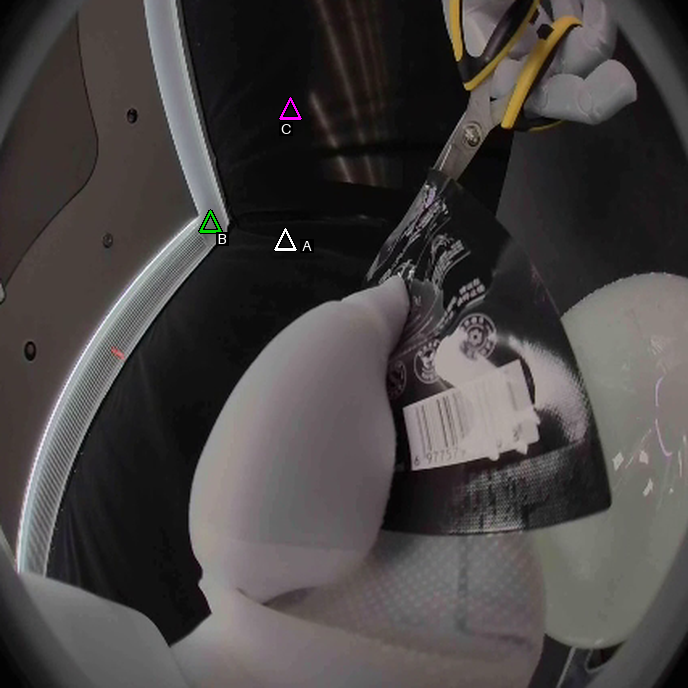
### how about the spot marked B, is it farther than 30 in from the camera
yes

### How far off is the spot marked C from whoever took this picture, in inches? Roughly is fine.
29

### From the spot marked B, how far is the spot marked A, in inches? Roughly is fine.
20

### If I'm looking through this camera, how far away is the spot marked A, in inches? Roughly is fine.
44

